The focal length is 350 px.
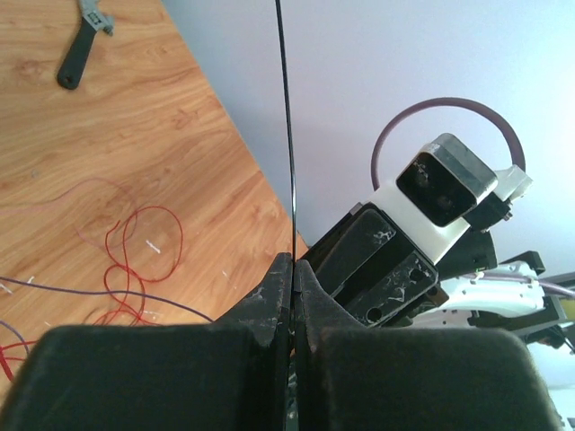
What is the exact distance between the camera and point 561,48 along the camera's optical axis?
60.1 cm

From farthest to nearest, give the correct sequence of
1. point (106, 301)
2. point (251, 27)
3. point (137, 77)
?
point (251, 27) > point (137, 77) > point (106, 301)

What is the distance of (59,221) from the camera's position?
38.8 centimetres

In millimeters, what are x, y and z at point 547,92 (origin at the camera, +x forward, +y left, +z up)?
(637, -468, 233)

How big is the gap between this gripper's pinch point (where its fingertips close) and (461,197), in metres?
0.105

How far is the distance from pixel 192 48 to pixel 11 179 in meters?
0.545

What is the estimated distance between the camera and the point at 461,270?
0.271m

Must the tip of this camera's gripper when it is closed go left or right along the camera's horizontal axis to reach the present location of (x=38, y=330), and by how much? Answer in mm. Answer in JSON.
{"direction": "left", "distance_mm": 247}

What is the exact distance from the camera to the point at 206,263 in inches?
22.13

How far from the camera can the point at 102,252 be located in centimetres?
41.9

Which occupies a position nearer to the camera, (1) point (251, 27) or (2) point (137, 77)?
(2) point (137, 77)

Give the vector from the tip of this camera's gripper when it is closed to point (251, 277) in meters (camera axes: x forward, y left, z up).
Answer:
(0.502, 0.077, -0.090)

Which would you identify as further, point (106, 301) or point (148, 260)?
point (148, 260)

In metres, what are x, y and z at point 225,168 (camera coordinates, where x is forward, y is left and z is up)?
(0.696, 0.133, 0.100)

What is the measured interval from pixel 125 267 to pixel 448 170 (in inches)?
15.62

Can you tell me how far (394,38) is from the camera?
2.175 feet

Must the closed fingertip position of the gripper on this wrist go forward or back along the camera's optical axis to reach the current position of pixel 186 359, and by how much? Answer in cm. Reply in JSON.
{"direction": "back", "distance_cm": 11.7}

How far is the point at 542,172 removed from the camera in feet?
2.322

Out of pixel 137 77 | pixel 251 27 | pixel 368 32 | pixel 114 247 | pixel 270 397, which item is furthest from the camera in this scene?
pixel 251 27

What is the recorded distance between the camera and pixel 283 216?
832 mm

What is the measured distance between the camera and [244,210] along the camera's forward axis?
705mm

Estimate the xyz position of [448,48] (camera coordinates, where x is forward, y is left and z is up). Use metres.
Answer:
(0.647, -0.290, 0.318)

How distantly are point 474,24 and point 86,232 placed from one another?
705 millimetres

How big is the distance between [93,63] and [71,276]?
31.4 centimetres

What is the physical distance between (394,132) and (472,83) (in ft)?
0.549

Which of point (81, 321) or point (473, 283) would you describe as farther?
point (473, 283)

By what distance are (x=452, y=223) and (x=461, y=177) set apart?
0.038 meters
